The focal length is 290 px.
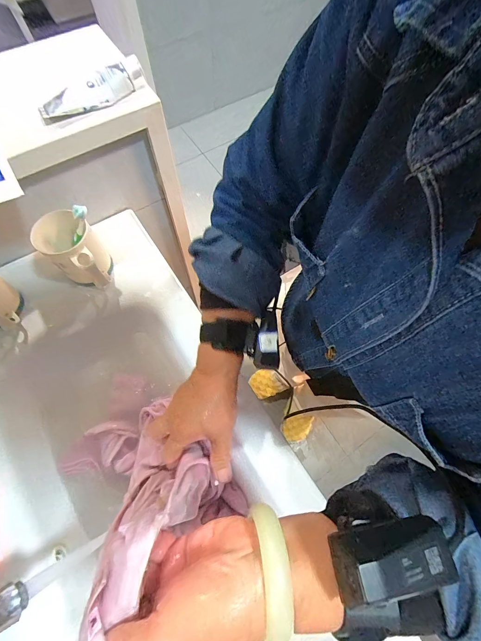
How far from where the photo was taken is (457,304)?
5.99 inches

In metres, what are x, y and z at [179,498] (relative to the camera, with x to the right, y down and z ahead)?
(-0.049, 0.144, 0.234)

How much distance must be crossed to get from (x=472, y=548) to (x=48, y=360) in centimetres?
56.6

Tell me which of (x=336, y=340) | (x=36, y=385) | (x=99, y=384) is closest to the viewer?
(x=336, y=340)

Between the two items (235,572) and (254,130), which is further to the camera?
(254,130)

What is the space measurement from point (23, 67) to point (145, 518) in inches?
26.94

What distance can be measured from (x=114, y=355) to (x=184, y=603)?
0.437 meters

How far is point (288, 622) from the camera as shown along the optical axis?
16.6cm

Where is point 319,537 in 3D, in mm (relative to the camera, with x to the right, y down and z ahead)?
(53, 144, 192)

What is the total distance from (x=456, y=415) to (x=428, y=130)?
0.579 feet

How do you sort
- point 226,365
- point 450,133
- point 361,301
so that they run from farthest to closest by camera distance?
1. point 226,365
2. point 361,301
3. point 450,133

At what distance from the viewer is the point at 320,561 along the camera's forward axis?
0.181 metres

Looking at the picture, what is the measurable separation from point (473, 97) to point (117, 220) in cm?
56.8

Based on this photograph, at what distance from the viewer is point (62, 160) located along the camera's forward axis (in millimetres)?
404

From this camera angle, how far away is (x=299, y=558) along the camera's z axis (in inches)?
7.17

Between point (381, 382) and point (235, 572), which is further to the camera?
point (381, 382)

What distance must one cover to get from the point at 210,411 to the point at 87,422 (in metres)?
0.319

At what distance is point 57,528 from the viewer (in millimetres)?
412

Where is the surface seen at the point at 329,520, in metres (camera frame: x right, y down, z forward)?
(0.064, 0.143, 0.206)

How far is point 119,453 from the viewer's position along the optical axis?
0.491 metres

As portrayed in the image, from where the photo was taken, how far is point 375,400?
258 millimetres

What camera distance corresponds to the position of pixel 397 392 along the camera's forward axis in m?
0.228

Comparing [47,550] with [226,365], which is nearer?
[226,365]
